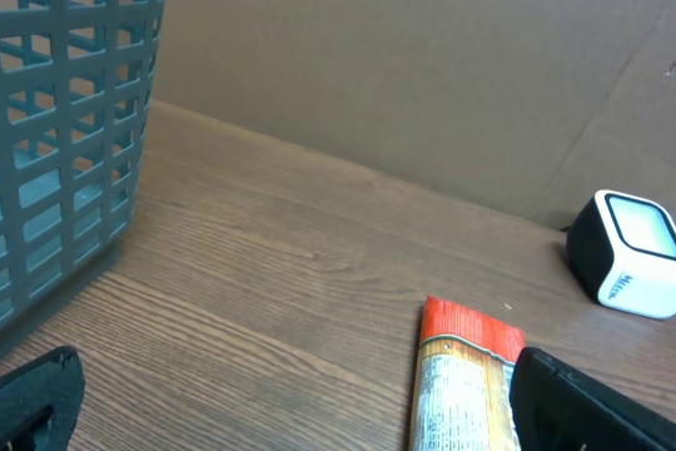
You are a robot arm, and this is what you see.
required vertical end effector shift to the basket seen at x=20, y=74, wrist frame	2.2 inches up
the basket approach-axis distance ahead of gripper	4.4 inches
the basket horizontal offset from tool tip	4.5 inches to the left
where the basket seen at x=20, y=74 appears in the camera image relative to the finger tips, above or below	above
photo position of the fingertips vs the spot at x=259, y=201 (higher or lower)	lower
